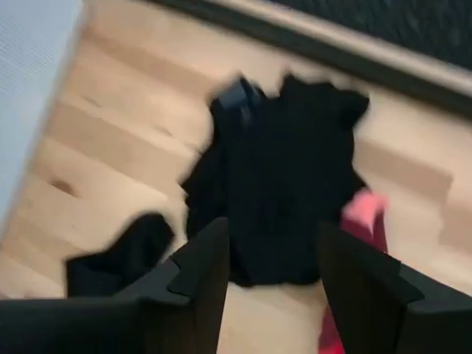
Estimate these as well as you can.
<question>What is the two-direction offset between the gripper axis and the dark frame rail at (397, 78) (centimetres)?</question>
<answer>right by 13.1 / up by 4.1</answer>
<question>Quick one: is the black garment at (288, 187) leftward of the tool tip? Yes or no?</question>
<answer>No</answer>
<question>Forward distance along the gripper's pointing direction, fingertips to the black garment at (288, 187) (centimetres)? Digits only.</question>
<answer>15.4</answer>
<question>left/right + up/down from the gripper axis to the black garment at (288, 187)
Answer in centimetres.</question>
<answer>right by 2.6 / down by 4.5</answer>
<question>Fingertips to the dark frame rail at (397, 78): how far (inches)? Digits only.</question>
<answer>9.9</answer>
